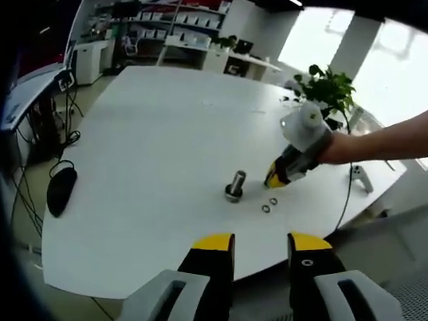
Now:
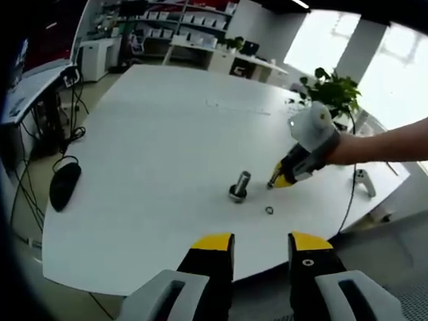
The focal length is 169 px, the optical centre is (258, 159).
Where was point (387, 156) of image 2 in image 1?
[382, 155]
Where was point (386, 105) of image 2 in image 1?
[382, 101]
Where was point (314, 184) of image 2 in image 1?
[310, 182]
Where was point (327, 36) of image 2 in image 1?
[321, 33]
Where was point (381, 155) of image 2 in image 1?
[376, 154]
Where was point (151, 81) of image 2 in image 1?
[145, 83]
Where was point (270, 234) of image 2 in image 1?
[267, 233]
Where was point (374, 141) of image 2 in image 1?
[369, 139]
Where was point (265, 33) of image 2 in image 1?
[258, 32]
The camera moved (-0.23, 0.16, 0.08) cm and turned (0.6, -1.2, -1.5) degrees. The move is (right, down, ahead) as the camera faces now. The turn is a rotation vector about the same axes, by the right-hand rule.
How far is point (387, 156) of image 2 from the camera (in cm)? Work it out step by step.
Same point in image 1: (382, 155)
Lens distortion: too large to triangulate
Depth ~ 24.4 cm
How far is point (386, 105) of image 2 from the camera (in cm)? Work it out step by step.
Same point in image 1: (382, 101)
Lens distortion: too large to triangulate
Depth ~ 211.0 cm
